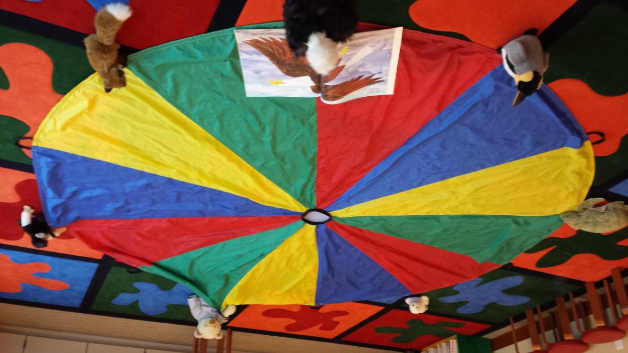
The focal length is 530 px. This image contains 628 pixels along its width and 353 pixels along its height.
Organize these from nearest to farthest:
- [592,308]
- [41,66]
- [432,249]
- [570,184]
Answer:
[41,66], [570,184], [432,249], [592,308]

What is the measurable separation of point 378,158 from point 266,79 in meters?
0.61

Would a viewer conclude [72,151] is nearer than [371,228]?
Yes

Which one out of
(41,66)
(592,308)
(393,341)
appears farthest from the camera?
(393,341)

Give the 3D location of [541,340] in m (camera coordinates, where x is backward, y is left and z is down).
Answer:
(-3.84, -1.66, 1.19)

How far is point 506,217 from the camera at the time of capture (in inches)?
98.9

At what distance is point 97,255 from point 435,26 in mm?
2299

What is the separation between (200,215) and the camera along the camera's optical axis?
247 centimetres

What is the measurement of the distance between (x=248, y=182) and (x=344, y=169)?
42 cm

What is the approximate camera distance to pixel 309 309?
12.2 feet

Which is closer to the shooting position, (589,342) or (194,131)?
(194,131)

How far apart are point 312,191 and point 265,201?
0.22m

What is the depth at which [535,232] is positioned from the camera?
2627 millimetres

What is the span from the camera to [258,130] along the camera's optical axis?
205 centimetres

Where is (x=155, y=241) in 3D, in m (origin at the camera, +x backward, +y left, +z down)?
(-2.61, 0.78, 0.32)

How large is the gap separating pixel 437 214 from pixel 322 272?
0.78m

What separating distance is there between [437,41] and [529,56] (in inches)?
11.7

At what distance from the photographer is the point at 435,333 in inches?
169

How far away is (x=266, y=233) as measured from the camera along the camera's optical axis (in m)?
2.63

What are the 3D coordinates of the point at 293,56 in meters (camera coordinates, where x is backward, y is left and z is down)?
(-1.76, 0.07, -0.40)

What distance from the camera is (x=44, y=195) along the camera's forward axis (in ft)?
7.36

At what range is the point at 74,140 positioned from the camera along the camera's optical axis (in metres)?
2.04

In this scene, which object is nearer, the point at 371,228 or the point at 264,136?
the point at 264,136
